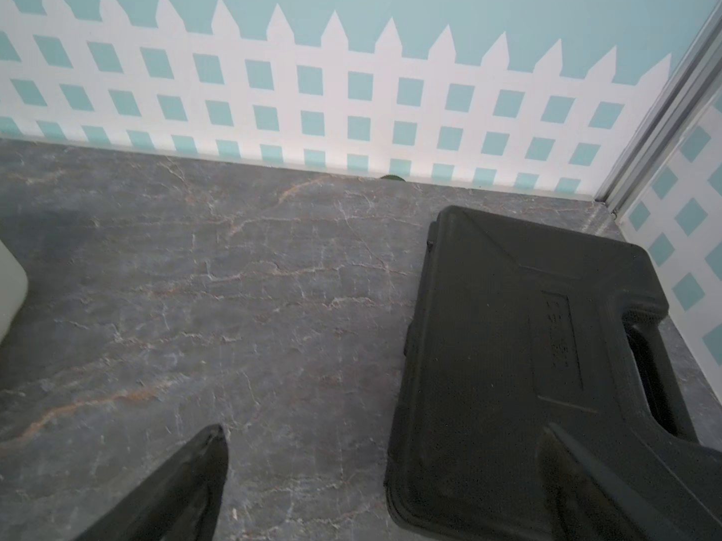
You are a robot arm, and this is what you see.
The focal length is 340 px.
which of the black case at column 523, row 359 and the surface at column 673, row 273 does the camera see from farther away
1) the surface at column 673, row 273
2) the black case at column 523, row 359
1
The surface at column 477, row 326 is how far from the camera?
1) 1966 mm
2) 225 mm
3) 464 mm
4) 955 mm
2
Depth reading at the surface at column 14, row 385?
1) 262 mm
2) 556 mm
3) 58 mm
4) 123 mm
1
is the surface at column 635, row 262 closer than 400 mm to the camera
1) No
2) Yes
2
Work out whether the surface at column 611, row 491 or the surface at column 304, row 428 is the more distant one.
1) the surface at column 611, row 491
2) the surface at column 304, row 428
2
